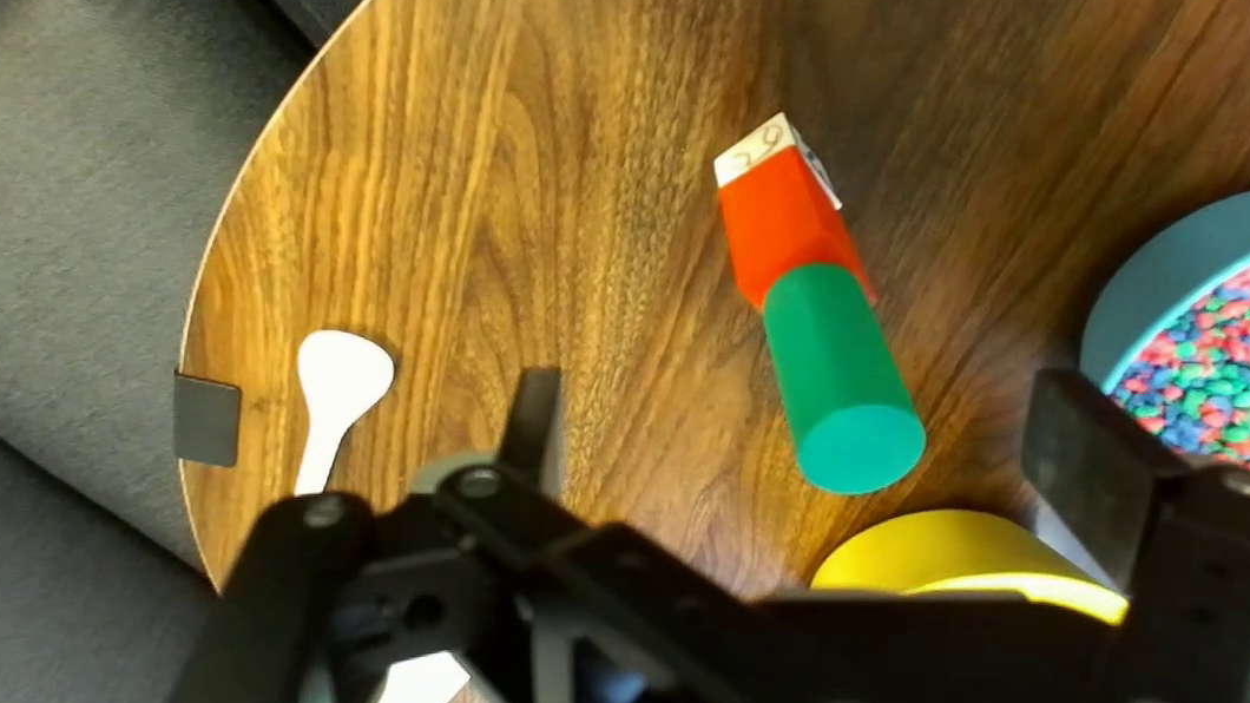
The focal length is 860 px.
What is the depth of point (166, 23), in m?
1.009
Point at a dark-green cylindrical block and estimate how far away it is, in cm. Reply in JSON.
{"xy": [852, 418], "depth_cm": 18.8}
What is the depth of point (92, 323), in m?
1.125
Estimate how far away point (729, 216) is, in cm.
27.0
